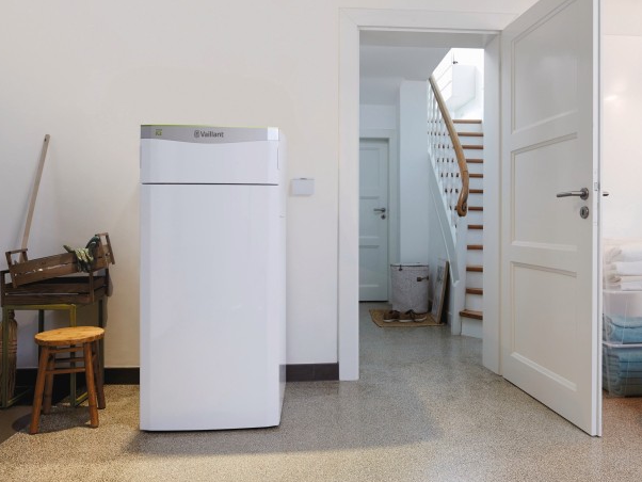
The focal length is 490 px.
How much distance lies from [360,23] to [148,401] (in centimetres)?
220

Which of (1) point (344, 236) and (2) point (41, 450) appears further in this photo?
(1) point (344, 236)

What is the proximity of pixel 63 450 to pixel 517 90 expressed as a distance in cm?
271

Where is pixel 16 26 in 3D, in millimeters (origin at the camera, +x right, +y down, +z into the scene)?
(-1622, -1145, 2588)

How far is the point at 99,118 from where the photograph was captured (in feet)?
8.67

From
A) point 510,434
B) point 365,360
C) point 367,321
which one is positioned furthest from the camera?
point 367,321

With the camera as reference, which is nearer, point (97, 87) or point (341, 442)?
point (341, 442)

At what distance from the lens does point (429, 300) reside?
16.0 ft

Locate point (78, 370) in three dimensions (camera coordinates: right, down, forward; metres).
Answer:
(-1.03, 0.55, 2.09)

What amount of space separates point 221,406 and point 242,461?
28 centimetres

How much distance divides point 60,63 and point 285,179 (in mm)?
1403

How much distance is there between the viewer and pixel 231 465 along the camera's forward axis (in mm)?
1764

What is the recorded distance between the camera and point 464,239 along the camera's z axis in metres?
4.12

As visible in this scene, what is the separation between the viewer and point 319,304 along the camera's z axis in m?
2.76

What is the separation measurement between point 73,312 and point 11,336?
36cm

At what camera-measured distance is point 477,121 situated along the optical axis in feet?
17.5

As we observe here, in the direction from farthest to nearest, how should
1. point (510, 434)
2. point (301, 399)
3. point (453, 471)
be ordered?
point (301, 399), point (510, 434), point (453, 471)

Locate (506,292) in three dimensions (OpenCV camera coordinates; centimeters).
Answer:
(103, 29, 274)

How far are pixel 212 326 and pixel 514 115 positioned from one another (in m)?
1.93

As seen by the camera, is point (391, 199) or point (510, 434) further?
point (391, 199)

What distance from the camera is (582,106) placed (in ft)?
6.67

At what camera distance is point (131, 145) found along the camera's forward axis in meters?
2.65

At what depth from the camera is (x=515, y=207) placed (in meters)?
2.65
